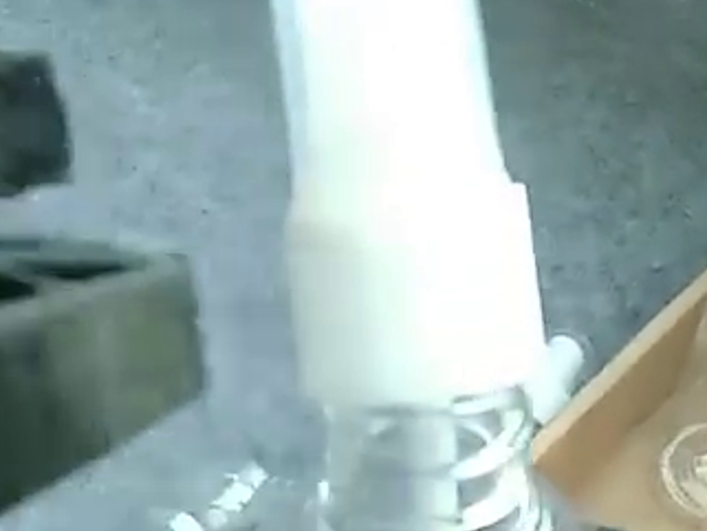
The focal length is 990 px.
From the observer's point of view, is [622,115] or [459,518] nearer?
[459,518]

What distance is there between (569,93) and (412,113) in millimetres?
349

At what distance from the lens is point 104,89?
43.4 cm

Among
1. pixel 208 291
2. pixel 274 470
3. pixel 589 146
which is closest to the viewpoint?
pixel 274 470

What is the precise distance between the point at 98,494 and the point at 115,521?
0.011 m

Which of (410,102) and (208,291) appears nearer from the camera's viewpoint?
(410,102)

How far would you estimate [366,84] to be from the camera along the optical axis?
0.082 metres

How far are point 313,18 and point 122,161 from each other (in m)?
0.330

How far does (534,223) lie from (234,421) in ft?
0.437

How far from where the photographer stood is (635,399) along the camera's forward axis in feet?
0.915

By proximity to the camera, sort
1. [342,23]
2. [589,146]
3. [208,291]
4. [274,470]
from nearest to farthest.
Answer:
[342,23], [274,470], [208,291], [589,146]

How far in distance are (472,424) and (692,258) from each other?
10.95 inches

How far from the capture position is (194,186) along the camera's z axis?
388 millimetres

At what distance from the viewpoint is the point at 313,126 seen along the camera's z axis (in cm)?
8.5

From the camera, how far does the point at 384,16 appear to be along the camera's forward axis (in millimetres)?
81

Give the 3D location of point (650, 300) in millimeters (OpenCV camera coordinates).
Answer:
(102, 12, 334)

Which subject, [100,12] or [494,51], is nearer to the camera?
[494,51]

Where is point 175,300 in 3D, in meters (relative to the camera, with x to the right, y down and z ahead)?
(-0.021, 0.004, 0.119)

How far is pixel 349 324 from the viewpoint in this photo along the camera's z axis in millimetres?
86

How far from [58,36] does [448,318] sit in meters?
0.413

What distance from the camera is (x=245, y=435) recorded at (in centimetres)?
30.6

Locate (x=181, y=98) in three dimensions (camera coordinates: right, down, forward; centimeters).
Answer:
(-7.0, -6.8, 42.6)

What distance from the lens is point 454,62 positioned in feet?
0.280
